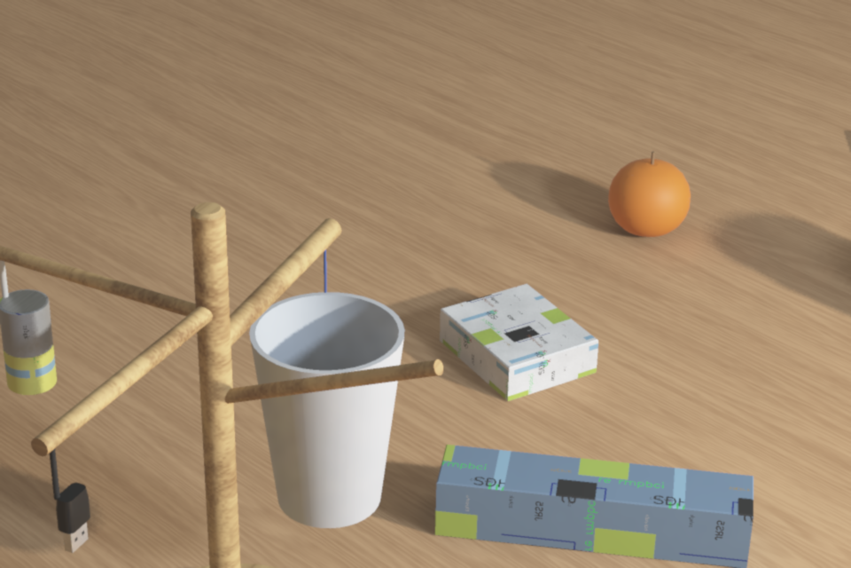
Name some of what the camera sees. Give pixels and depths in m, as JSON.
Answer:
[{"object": "battery", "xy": [27, 342], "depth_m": 0.958}, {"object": "plug", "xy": [73, 516], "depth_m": 0.816}]

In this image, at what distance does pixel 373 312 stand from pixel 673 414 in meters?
0.313

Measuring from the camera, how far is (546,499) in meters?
1.090

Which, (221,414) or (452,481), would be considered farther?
(452,481)

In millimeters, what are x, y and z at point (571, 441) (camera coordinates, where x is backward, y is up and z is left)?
(-1205, -103, -95)

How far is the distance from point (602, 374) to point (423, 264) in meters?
0.194

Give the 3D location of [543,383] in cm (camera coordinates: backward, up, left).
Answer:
(-125.3, -6.8, -8.0)

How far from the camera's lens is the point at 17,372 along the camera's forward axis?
968 mm

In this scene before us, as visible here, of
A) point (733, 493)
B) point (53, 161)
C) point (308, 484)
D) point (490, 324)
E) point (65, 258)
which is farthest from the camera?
point (53, 161)

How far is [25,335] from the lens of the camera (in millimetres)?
956

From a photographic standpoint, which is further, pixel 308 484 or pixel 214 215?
pixel 308 484

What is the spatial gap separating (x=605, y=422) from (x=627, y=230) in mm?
254

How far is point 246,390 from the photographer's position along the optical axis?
2.983 ft

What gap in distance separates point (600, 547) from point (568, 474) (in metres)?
0.047

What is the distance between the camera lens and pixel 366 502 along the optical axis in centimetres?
100.0

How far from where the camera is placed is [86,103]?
1.646 metres

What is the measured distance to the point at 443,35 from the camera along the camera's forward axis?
1.797 m

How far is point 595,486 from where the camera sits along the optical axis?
3.592ft
